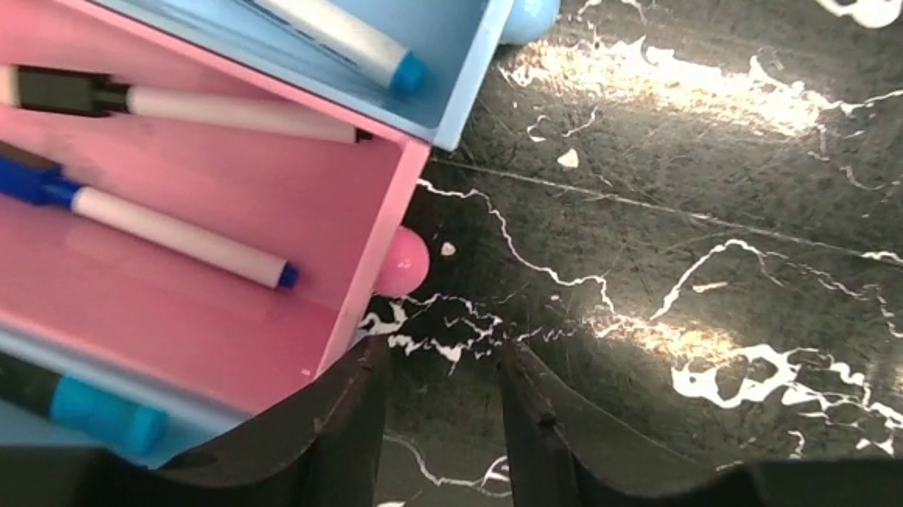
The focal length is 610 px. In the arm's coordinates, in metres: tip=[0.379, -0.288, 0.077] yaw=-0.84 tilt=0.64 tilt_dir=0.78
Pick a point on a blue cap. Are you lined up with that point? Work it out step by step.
Blue cap: at (109, 419)
Spot straight below the gripper: (448, 291)
Error right in the image ≈ -0.111 m
Error up in the image ≈ -0.041 m
Image right, in the arm's axes = (cos(yaw), sin(yaw)) = (cos(-0.84), sin(-0.84)) = (0.667, -0.745)
Image up, in the arm's axes = (-sin(yaw), cos(yaw)) = (0.745, 0.667)
Move = error right * image right + error up * image up = -0.111 * (0.667, -0.745) + (-0.041) * (0.745, 0.667) = (-0.105, 0.055) m
Target = tip + move = (0.379, -0.288) + (-0.105, 0.055) = (0.274, -0.233) m
Distance to move = sqrt((-0.105)^2 + 0.055^2) = 0.119 m
Lined up (within 0.02 m)? 0.119 >= 0.02, so no
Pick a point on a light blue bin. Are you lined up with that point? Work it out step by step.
Light blue bin: at (444, 10)
Spot straight below the gripper: (448, 291)
Error right in the image ≈ -0.002 m
Error up in the image ≈ 0.088 m
Image right, in the arm's axes = (cos(yaw), sin(yaw)) = (cos(-0.84), sin(-0.84)) = (0.667, -0.745)
Image up, in the arm's axes = (-sin(yaw), cos(yaw)) = (0.745, 0.667)
Move = error right * image right + error up * image up = -0.002 * (0.667, -0.745) + 0.088 * (0.745, 0.667) = (0.064, 0.060) m
Target = tip + move = (0.379, -0.288) + (0.064, 0.060) = (0.443, -0.228) m
Distance to move = sqrt(0.064^2 + 0.060^2) = 0.088 m
Lined up (within 0.02 m)? 0.088 >= 0.02, so no
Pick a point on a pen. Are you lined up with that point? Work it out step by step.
Pen: at (67, 400)
Spot straight below the gripper: (448, 291)
Error right in the image ≈ -0.124 m
Error up in the image ≈ -0.035 m
Image right, in the arm's axes = (cos(yaw), sin(yaw)) = (cos(-0.84), sin(-0.84)) = (0.667, -0.745)
Image up, in the arm's axes = (-sin(yaw), cos(yaw)) = (0.745, 0.667)
Move = error right * image right + error up * image up = -0.124 * (0.667, -0.745) + (-0.035) * (0.745, 0.667) = (-0.109, 0.069) m
Target = tip + move = (0.379, -0.288) + (-0.109, 0.069) = (0.270, -0.219) m
Distance to move = sqrt((-0.109)^2 + 0.069^2) = 0.129 m
Lined up (within 0.02 m)? 0.129 >= 0.02, so no
